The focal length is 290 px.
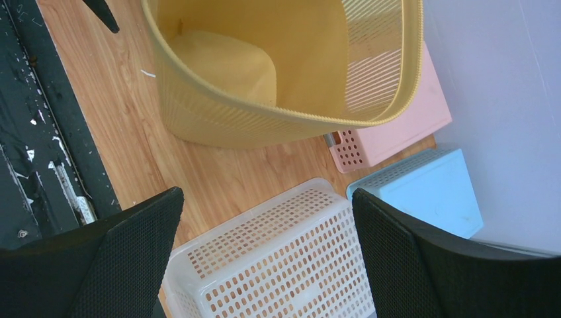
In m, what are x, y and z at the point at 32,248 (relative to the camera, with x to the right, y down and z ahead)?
(-0.064, 0.024, 0.073)

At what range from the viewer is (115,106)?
0.426 metres

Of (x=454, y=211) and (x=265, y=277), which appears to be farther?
(x=454, y=211)

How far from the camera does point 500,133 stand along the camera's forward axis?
1.943 ft

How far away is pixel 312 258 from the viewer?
1.412ft

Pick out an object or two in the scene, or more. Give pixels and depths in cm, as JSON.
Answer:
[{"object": "white basket", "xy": [264, 271], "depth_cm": 39.6}]

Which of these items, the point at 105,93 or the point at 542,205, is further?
the point at 542,205

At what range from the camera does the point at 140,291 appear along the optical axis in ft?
0.343

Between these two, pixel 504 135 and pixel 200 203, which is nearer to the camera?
pixel 200 203

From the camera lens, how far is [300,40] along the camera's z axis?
44.3 centimetres

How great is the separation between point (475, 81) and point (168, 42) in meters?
0.616

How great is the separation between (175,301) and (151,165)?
0.212 m

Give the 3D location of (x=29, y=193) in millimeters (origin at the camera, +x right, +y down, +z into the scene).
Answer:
(-328, 47, 372)

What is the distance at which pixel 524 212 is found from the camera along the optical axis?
60.3 cm

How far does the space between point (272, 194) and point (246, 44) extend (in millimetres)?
277

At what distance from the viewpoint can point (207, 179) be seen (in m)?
0.474

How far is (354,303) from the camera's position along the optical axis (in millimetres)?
455

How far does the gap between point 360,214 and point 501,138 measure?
63.2 cm
